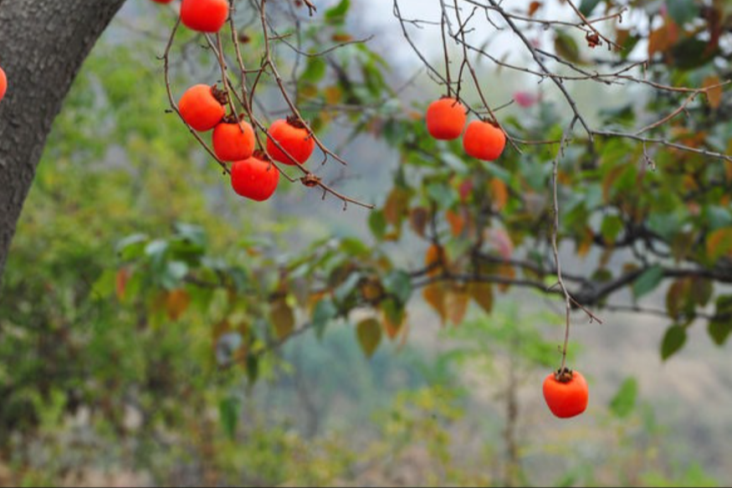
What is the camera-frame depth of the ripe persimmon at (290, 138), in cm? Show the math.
Opposite edges: (266, 142), (315, 142)
Real span parallel to the image plane ≈ 6.5 cm
Apparent span = 315 - 266 = 49 px
Focal length ≈ 3400 px
Distance from the camera = focal length × real span / apparent span = 3400 × 6.5 / 49 = 451.0 cm
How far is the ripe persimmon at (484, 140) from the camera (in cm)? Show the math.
Opposite edges: (462, 140), (506, 140)
Real span parallel to the image plane ≈ 6.0 cm
Apparent span = 506 - 462 = 44 px
Distance from the camera = focal length × real span / apparent span = 3400 × 6.0 / 44 = 463.6 cm
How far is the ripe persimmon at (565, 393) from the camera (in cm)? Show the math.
Opposite edges: (565, 367), (565, 419)
Real span parallel to the image plane ≈ 6.9 cm
Apparent span = 419 - 367 = 52 px
Distance from the camera = focal length × real span / apparent span = 3400 × 6.9 / 52 = 451.2 cm
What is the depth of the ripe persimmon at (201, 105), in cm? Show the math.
Opposite edges: (177, 108), (225, 108)
Real span parallel to the image plane ≈ 6.2 cm
Apparent span = 225 - 177 = 48 px
Distance from the camera = focal length × real span / apparent span = 3400 × 6.2 / 48 = 439.2 cm
